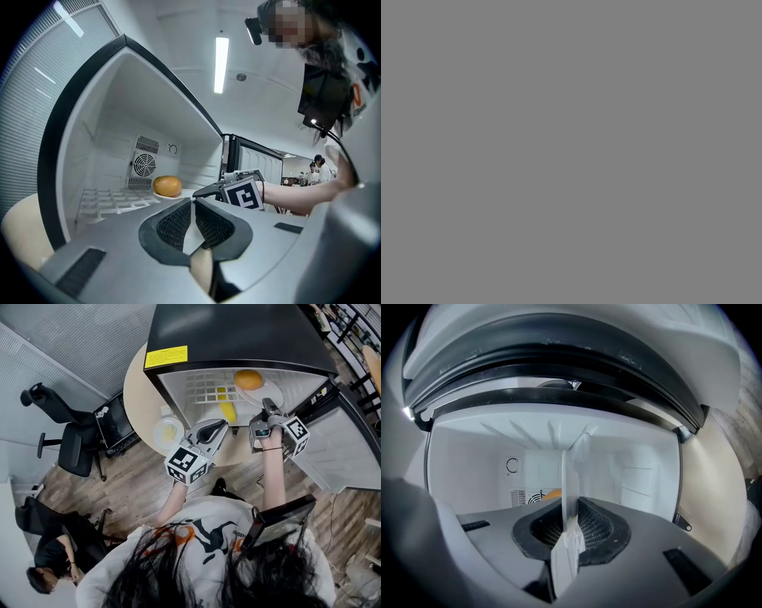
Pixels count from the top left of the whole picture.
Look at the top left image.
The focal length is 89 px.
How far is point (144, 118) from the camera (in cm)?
22.9
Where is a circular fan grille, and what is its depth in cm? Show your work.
Pixel: (143, 165)
Edge pixels: (133, 168), (155, 162)
Apparent size = √((155 − 133)² + (168 − 162)²) = 23 px
Physical size ≈ 7.4 cm
Distance from the camera = focal length × physical size ÷ apparent size = 89 × 7.4 ÷ 23 = 28.6 cm
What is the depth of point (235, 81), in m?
1.754
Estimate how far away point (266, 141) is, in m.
2.188
